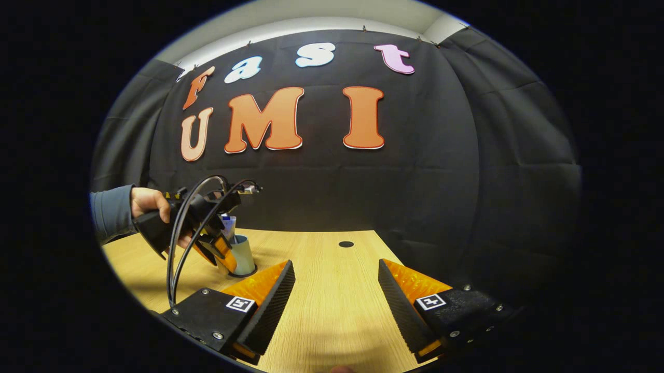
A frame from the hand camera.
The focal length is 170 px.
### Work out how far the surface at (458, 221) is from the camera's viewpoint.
0.593 meters

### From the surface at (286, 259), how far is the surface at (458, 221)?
0.727 meters

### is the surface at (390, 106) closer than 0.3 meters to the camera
no

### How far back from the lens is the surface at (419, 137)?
0.574 meters

